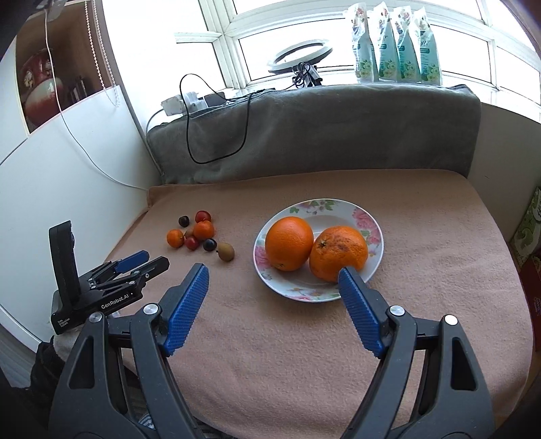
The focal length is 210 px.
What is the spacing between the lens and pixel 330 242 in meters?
0.229

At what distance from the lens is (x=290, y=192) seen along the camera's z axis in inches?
16.85

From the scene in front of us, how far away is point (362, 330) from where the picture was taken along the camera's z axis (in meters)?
0.075

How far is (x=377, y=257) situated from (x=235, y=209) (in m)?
0.299

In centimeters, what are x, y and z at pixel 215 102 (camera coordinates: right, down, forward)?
(-13.9, -27.7, 45.5)

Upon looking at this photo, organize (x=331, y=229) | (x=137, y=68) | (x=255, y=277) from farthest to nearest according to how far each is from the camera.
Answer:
(x=137, y=68) > (x=255, y=277) > (x=331, y=229)

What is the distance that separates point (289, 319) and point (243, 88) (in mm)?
1186

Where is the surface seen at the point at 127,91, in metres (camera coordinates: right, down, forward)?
(-0.420, -0.356, 0.421)

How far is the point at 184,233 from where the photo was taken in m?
0.423

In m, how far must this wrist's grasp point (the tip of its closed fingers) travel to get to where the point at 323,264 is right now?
0.111

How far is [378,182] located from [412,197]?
76 mm

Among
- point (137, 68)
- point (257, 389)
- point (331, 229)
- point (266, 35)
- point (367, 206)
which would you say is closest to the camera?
point (257, 389)

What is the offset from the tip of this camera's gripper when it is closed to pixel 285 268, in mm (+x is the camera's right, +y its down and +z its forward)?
(17, 35, 131)

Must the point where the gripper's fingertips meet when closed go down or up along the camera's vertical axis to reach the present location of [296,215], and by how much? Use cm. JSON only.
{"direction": "up", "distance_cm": 3.3}

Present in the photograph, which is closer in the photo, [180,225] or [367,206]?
[367,206]

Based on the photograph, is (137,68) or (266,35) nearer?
(137,68)

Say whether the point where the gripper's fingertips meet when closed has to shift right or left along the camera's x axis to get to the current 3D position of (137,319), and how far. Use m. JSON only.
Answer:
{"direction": "left", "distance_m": 0.056}

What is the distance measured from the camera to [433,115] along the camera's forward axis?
0.900 feet

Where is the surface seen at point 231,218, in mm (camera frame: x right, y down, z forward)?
(-80, 12, 417)

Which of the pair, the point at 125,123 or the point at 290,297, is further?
the point at 125,123

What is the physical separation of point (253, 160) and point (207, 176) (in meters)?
0.157

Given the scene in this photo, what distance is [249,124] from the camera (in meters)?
0.402

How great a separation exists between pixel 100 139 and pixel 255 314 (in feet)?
1.807

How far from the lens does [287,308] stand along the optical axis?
9.39 inches

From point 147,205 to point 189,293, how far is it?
22.88 inches

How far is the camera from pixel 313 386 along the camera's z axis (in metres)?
0.156

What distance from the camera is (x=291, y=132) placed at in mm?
379
